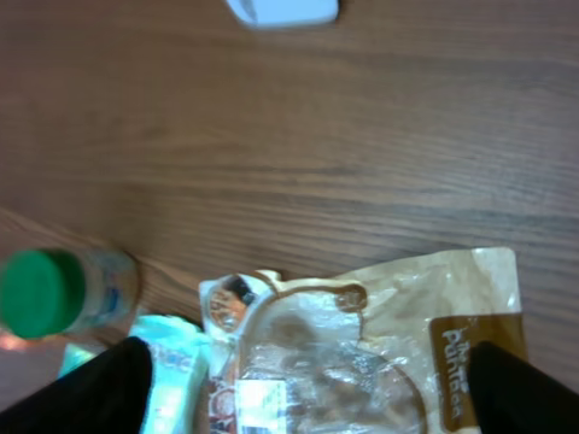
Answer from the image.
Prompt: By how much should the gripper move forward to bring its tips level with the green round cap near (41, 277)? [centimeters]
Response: about 16.1cm

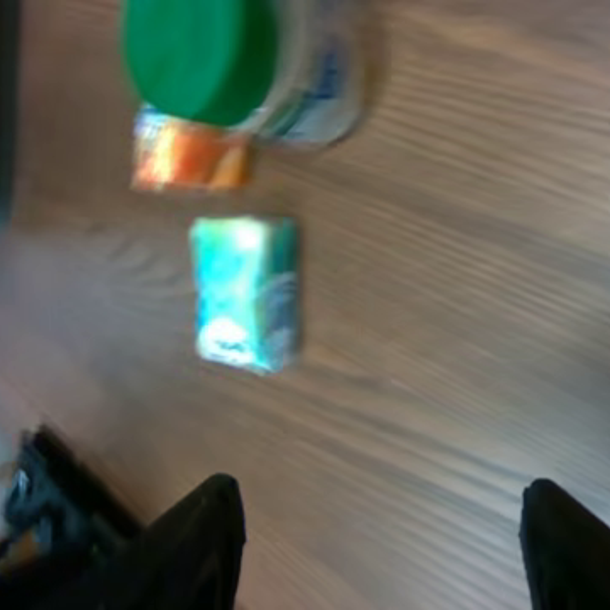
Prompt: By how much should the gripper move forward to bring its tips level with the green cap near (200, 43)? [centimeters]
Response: about 13.1cm

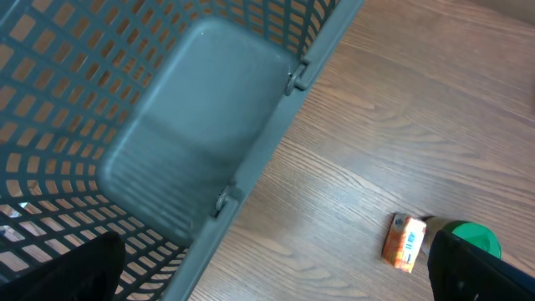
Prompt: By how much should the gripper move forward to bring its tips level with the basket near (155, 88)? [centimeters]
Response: about 40.0cm

